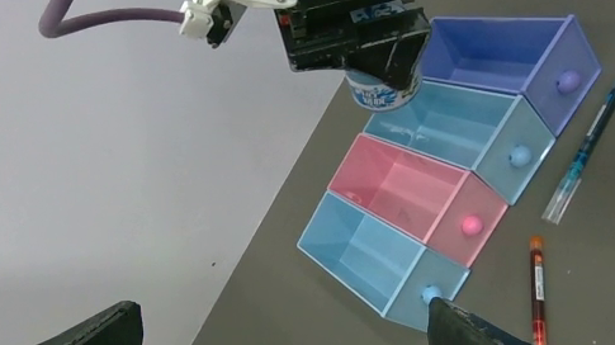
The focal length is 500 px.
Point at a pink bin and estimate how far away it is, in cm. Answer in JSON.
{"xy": [459, 214], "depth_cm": 44.2}
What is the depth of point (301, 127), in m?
0.746
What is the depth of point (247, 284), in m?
0.744
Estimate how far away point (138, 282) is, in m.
0.718
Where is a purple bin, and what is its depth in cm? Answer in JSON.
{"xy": [516, 56], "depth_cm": 49.7}
